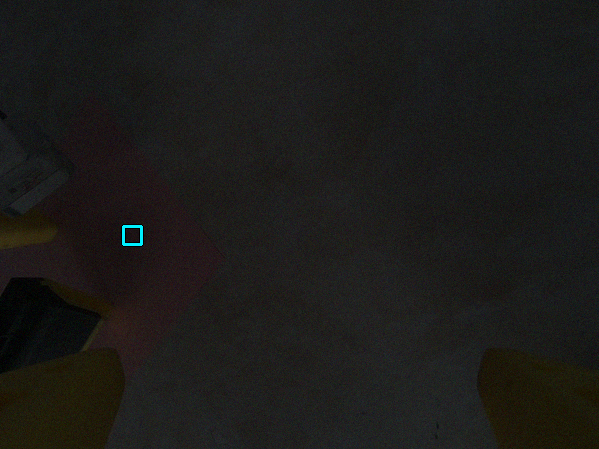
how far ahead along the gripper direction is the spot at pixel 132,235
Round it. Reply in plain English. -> Close to 16 cm.
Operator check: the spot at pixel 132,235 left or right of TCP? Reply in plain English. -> Confirmed: left.
